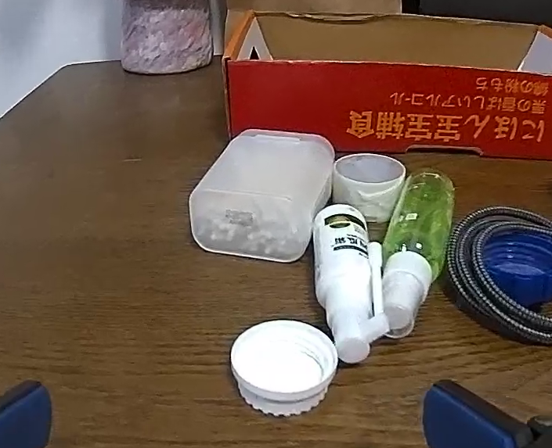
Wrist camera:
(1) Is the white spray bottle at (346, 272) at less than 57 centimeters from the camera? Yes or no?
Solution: yes
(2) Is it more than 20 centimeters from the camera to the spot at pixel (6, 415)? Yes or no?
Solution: no
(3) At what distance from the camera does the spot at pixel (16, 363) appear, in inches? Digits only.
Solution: 9.4
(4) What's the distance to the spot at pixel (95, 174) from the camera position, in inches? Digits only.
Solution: 16.2
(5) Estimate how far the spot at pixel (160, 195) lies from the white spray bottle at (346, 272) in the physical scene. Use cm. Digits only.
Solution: 17.0
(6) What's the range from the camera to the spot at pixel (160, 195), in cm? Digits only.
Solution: 38.0
